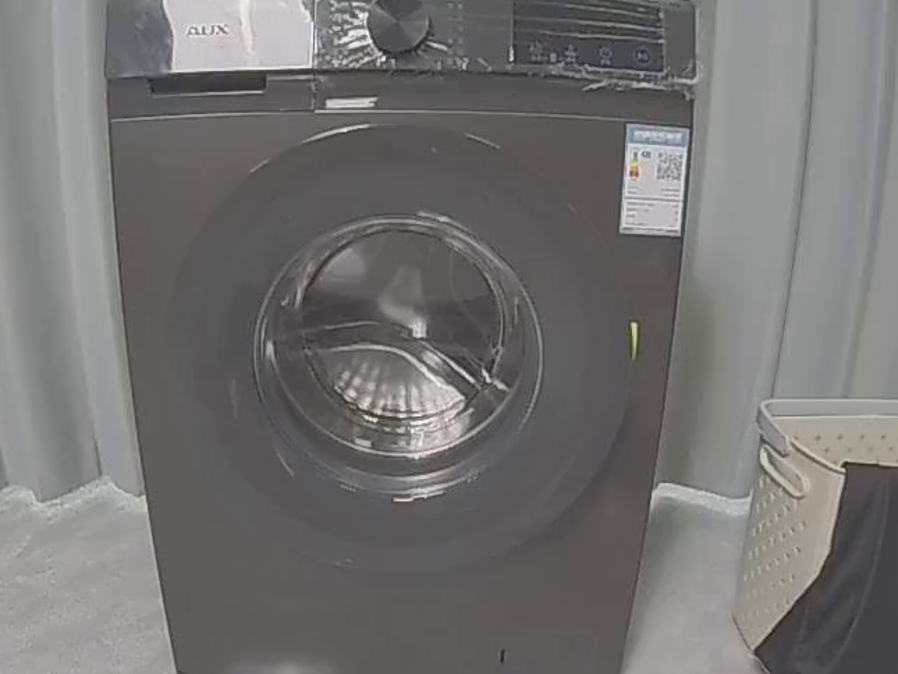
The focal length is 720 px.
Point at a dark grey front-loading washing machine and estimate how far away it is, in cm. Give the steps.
Position in the image: (400, 213)
Opposite edges: (127, 337), (673, 337)
Span in pixels = 673 − 127 = 546 px
Actual span ≈ 58.1 cm
Depth = focal length × actual span ÷ span in pixels = 720 × 58.1 ÷ 546 = 76.6 cm
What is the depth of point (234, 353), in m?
0.74
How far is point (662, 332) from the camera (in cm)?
73.8
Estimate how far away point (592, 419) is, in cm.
73.0
